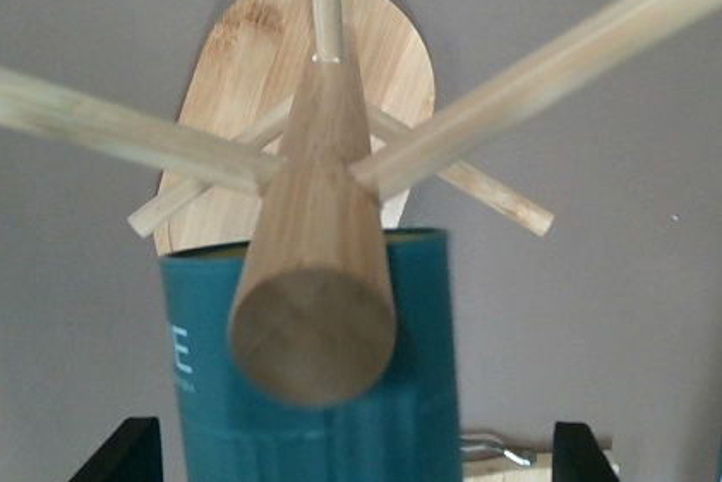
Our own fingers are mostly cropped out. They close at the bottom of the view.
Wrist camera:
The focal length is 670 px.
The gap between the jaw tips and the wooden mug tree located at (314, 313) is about 8.6 cm.
